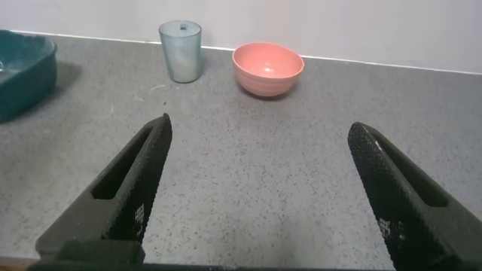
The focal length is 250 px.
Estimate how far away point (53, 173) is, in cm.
35.8
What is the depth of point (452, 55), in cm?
65.2
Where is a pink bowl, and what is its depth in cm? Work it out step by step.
Pixel: (268, 64)
Opposite edges: (235, 69), (302, 69)
Span in pixels = 302 - 235 = 67 px
Actual span ≈ 13.8 cm
Depth = focal length × actual span / span in pixels = 250 × 13.8 / 67 = 51.5 cm
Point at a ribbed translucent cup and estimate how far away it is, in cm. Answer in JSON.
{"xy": [183, 42], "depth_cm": 47.0}
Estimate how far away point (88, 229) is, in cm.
6.3
